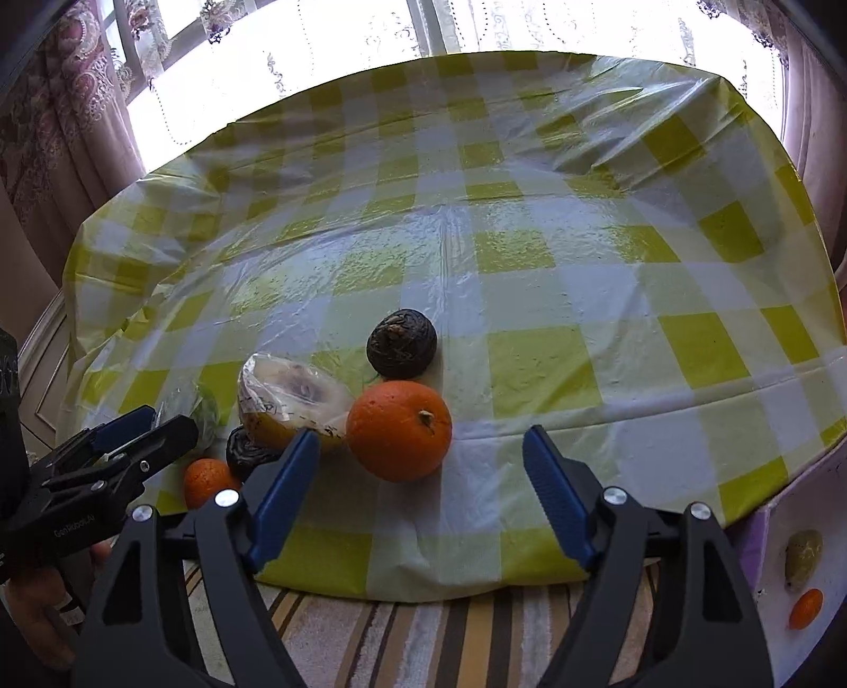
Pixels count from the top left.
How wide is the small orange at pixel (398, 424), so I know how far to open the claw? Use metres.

0.042

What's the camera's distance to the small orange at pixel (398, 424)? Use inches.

4.7

